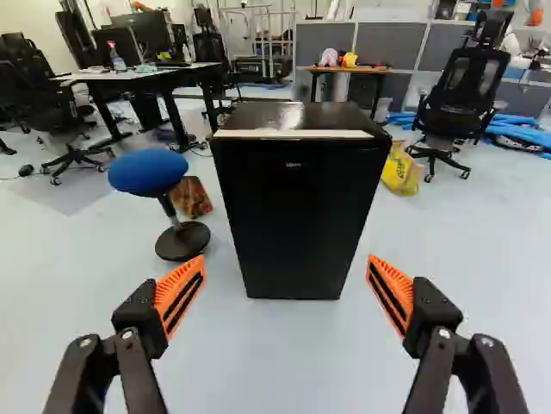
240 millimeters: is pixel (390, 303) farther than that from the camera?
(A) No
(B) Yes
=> A
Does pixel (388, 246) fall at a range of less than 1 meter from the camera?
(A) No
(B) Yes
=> A
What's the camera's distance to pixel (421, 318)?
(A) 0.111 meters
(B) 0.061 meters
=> A
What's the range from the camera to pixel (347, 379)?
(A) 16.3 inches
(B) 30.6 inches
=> B
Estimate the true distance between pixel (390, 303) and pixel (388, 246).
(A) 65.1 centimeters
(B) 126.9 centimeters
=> B
